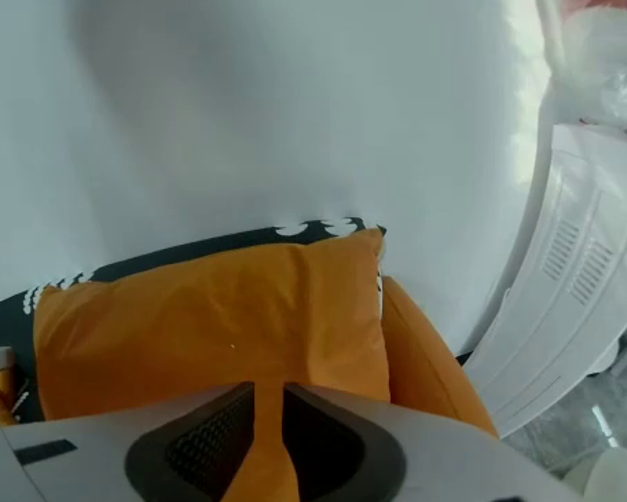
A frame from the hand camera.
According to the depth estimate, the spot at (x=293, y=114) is 0.240 m from the camera.
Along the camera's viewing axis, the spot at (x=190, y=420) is 0.052 m out.
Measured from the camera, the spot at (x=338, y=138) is 0.263 m away.
